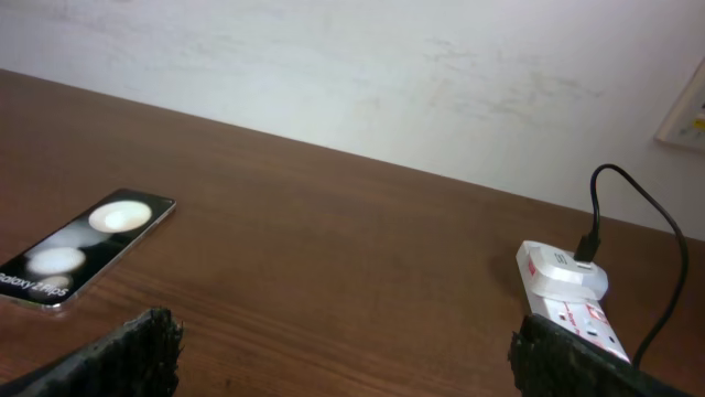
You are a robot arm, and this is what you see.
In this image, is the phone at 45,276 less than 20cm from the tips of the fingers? no
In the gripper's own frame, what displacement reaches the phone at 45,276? left by 24.8cm, down by 10.7cm, forward by 16.1cm
